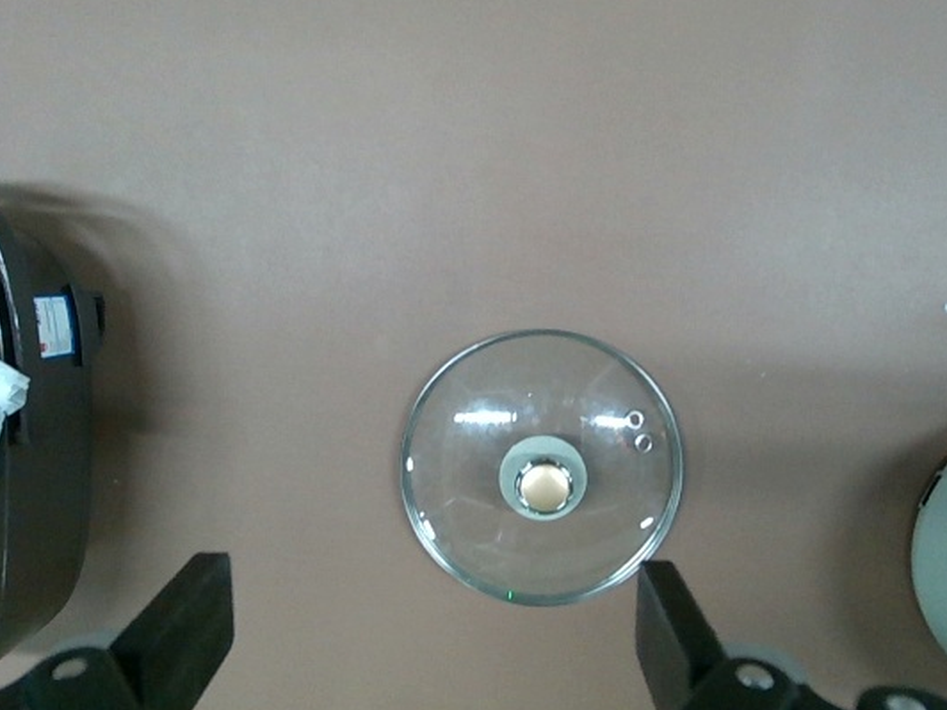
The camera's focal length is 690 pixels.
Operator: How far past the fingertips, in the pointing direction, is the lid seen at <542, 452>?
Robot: 380 mm
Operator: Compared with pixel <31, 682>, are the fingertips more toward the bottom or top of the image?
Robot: top
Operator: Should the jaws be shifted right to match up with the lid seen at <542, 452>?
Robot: yes
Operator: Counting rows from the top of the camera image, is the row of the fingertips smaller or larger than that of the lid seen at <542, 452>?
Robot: larger
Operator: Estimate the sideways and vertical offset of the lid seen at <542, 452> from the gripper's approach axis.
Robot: 60 mm right; 63 mm down
